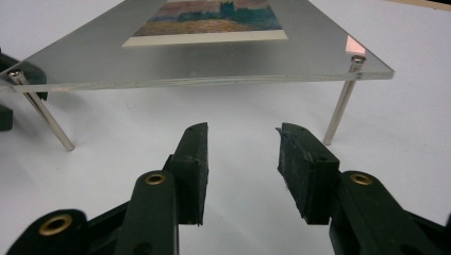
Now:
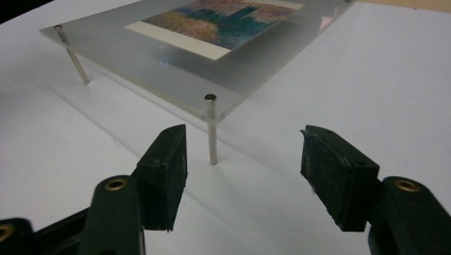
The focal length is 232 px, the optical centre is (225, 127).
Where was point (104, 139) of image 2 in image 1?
[117, 103]
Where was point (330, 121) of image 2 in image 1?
hidden
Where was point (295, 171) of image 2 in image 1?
hidden
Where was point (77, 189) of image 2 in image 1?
[86, 146]
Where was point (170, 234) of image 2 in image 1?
hidden
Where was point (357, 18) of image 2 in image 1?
[376, 14]
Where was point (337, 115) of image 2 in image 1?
[354, 97]
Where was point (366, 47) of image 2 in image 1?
[384, 39]
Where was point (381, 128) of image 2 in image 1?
[398, 111]
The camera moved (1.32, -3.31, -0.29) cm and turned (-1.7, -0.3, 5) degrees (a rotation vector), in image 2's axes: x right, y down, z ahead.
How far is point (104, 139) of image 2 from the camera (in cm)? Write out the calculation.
In image 1: (117, 103)
Lens distortion: small
Corrected for the turn = (117, 103) rotated by (1.7, 0.3, -5) degrees = (116, 106)
Parallax in y = 106 - 139 = -33 px
Pixels from centre = 106 - 127 = -21 px
Depth = (focal length * move down - pixels from centre * move ahead) / parallax = (232 * (-3.31) - (-21) * (-0.29)) / (-33) = (-767.92 - 6.09) / (-33) = -774.01 / (-33) = 23.5 cm
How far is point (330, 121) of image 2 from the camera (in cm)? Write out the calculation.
In image 1: hidden, so can't triangulate
Depth ≈ 21.0 cm
